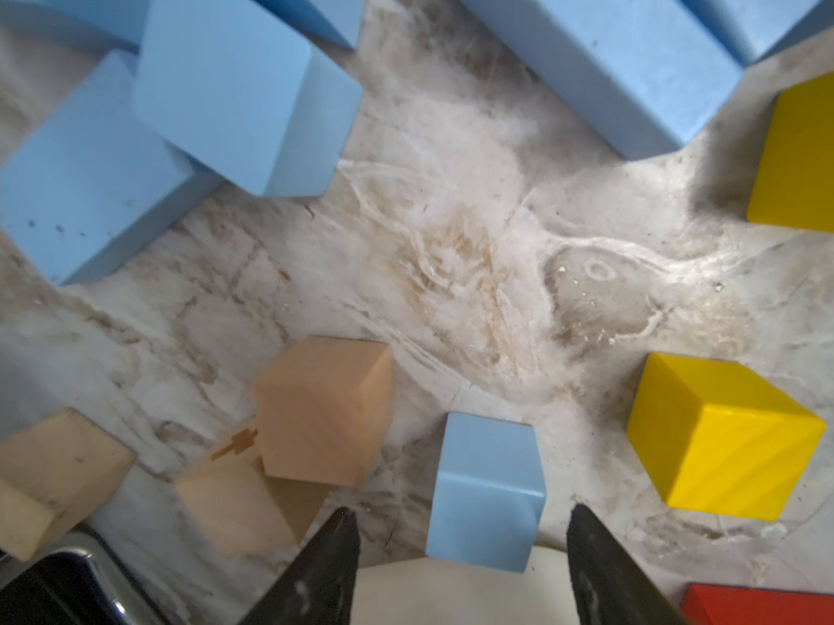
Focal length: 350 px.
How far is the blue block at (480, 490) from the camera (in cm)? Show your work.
True size ≈ 2.9 cm
Edges: (435, 483), (544, 502)
Size in the image = √((544 - 435)² + (502 - 483)²) = 111 px
Distance from the camera = focal length · true size / size in the image = 350 · 2.9 / 111 = 9.1 cm
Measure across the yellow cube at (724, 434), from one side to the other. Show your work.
True size ≈ 4.0 cm
Edges: (703, 511), (743, 366)
Size in the image = √((743 - 703)² + (511 - 366)²) = 150 px
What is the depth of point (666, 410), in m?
0.096
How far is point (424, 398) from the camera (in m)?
0.120
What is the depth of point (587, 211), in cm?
9.8
